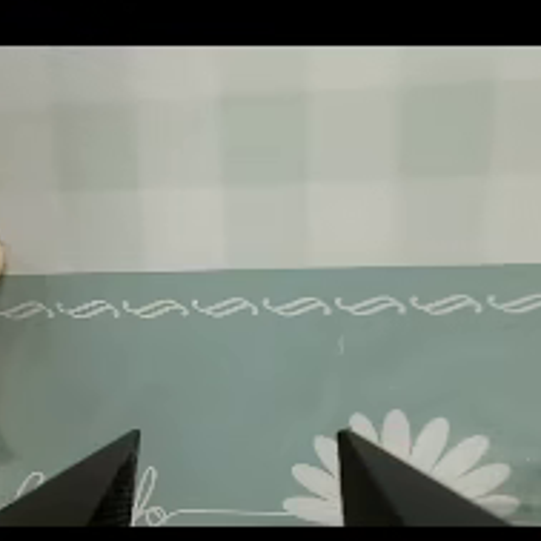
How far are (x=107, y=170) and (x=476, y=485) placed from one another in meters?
0.24

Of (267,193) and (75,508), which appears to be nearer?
(75,508)

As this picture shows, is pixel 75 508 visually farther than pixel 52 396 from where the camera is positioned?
No

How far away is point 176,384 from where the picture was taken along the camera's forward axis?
1.111ft

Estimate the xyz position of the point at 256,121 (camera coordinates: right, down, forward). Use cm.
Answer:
(-0.7, -6.8, 30.9)

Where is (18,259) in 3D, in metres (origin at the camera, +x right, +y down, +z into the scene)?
(-0.129, -0.006, 0.330)

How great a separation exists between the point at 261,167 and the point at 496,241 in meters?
0.12

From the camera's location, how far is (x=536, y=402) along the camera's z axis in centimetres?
32.9

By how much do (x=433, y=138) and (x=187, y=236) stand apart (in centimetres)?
12.3

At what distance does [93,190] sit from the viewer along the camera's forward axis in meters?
0.32

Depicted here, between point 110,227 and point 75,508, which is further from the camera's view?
point 110,227

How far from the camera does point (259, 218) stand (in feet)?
1.04

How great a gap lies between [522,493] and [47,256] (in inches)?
10.70

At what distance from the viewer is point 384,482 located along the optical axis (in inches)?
6.08

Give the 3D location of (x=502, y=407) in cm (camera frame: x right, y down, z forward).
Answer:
(11.6, 6.9, 33.1)

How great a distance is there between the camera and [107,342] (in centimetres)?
33.6

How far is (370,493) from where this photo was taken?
0.16m

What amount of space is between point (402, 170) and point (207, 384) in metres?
0.14

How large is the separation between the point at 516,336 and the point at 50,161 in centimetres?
24.1

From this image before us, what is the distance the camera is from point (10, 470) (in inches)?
14.00

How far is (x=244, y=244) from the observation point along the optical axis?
0.32 metres
